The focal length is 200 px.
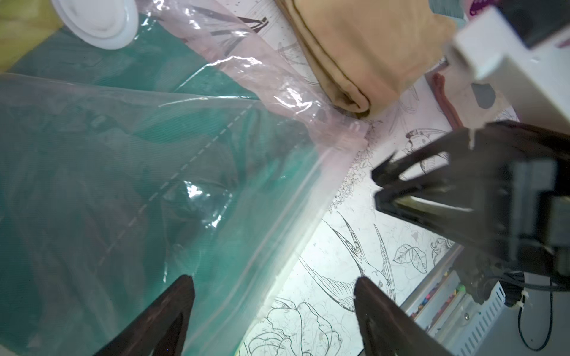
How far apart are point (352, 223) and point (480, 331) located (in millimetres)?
281

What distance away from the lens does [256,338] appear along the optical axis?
0.22m

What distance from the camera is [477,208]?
0.13 m

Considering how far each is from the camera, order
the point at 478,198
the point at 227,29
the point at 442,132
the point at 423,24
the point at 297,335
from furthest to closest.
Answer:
the point at 442,132, the point at 423,24, the point at 227,29, the point at 297,335, the point at 478,198

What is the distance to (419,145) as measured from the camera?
0.34 metres

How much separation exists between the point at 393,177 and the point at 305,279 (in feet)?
0.50

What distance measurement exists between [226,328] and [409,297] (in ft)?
0.84

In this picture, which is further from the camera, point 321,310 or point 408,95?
point 408,95

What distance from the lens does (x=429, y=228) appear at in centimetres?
14.9

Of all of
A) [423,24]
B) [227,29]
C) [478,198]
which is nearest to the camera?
[478,198]

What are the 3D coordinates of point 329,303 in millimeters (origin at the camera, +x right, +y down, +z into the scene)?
(67, 153, 253)

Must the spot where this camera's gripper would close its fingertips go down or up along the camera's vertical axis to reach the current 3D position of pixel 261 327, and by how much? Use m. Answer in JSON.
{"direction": "down", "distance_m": 0.112}

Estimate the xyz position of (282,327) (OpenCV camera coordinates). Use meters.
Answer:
(0.008, 0.168, 0.233)

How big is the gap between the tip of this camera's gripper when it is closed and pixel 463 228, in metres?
0.13

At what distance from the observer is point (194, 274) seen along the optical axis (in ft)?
0.70

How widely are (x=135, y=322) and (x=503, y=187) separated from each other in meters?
0.19

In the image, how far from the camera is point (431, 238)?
0.32 meters

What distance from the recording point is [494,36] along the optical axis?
11.3 cm

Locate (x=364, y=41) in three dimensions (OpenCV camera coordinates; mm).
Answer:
(126, -179, 285)

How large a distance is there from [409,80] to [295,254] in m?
0.29

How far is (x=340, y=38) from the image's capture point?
10.83 inches

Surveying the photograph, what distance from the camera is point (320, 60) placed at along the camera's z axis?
0.897 ft

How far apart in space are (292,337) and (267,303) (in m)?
0.05

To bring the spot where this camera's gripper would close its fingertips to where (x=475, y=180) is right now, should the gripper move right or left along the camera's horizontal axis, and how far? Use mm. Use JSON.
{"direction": "right", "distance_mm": 123}

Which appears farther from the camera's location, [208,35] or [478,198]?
[208,35]

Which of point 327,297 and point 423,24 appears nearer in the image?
point 327,297

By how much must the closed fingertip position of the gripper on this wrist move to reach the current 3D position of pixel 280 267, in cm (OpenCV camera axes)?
(0.5, 5.4, 14.6)
